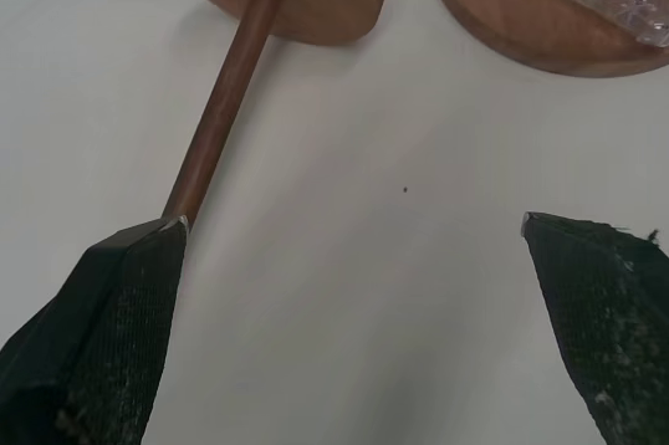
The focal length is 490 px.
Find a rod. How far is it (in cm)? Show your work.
Pixel: (221, 110)
Edges: (211, 94), (241, 106)
Span in the image = √((241 - 211)² + (106 - 94)²) = 32 px
Real span ≈ 1.2 cm
Depth = focal length × real span / span in the image = 490 × 1.2 / 32 = 18.4 cm
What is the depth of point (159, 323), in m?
0.087
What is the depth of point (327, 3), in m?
0.190
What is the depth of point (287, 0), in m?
0.196
